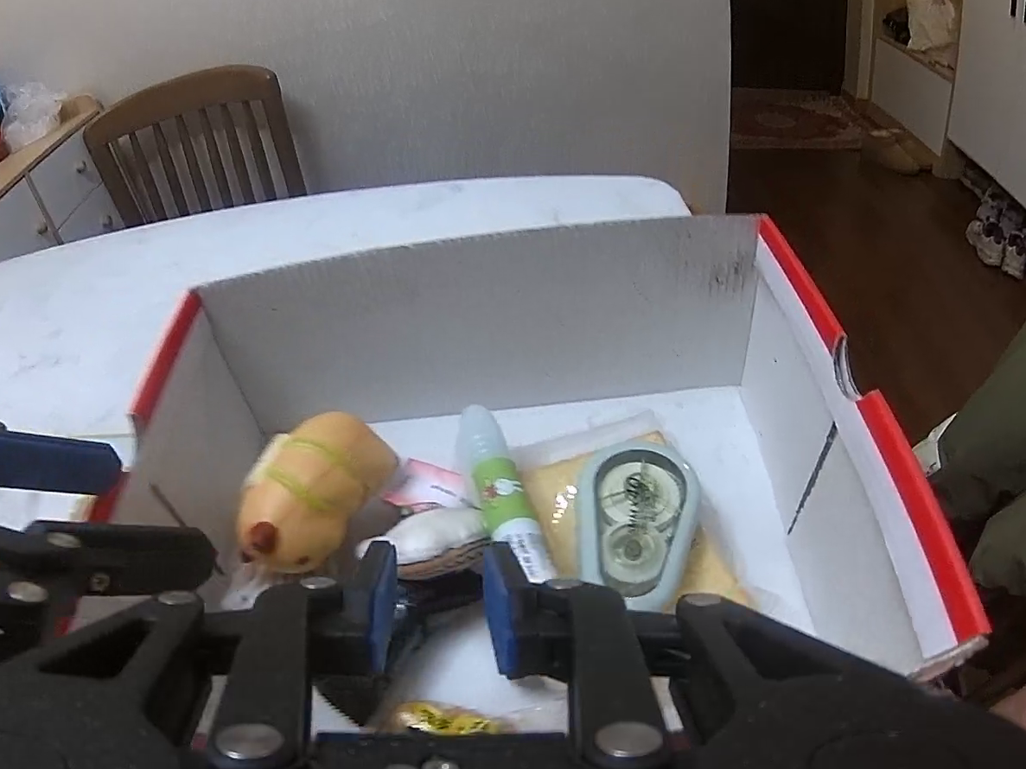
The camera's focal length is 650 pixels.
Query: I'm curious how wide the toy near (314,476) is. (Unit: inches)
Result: Maybe 1.8 inches.
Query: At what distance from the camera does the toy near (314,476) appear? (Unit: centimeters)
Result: Somewhere near 25.2 centimeters.
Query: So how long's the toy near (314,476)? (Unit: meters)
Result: It's 0.073 meters long.
